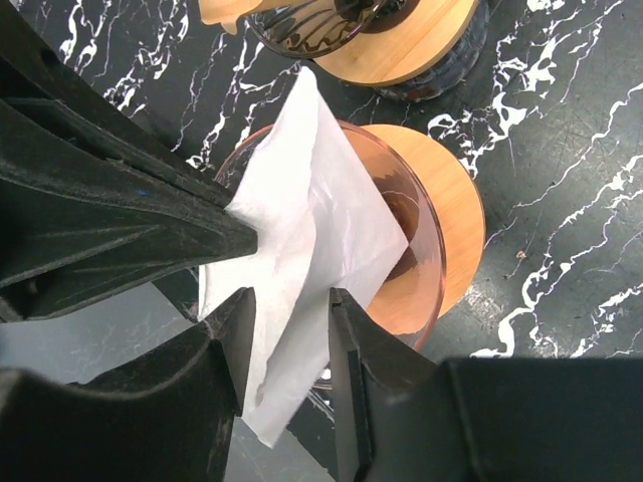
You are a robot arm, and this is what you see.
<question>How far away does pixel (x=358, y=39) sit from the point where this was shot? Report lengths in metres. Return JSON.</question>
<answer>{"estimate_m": 0.276}</answer>
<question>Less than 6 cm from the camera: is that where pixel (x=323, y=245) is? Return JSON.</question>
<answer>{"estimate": false}</answer>
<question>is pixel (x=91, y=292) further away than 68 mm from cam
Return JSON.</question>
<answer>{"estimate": true}</answer>
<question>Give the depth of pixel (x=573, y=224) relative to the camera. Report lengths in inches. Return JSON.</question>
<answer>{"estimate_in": 13.0}</answer>
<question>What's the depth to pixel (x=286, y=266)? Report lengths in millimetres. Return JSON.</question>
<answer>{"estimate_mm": 149}</answer>
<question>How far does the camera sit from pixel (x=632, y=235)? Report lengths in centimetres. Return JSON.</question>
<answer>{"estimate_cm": 31.5}</answer>
